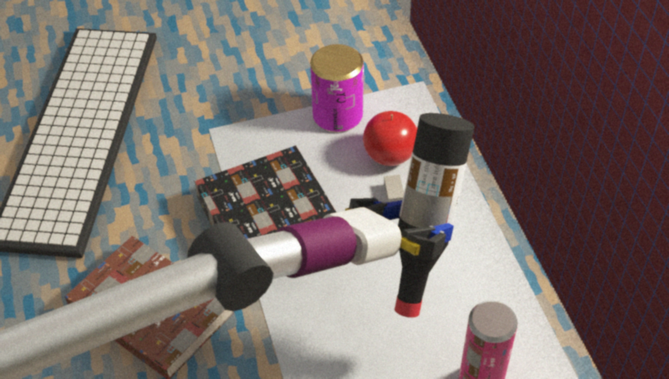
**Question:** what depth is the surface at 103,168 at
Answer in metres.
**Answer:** 1.35 m

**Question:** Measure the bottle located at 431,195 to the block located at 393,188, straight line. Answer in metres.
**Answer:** 0.27 m

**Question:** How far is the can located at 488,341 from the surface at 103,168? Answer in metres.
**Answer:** 0.61 m

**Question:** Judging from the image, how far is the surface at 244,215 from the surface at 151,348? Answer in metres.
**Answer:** 0.22 m

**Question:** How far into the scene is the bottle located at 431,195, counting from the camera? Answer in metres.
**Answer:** 1.04 m

